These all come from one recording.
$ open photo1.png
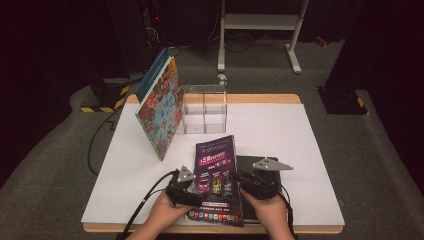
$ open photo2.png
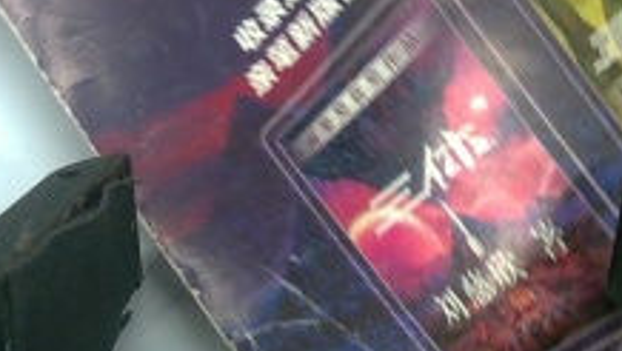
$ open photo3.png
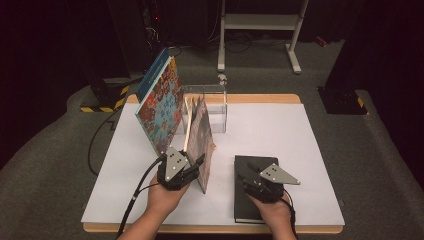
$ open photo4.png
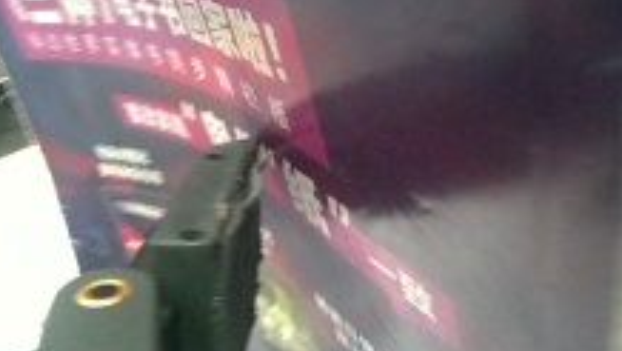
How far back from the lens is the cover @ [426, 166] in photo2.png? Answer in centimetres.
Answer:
10.1 cm
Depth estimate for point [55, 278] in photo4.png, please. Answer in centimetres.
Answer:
34.9 cm
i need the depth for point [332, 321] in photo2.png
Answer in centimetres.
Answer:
10.0 cm
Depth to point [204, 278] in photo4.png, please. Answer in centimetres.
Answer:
7.8 cm
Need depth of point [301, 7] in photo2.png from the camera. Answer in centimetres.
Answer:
10.2 cm
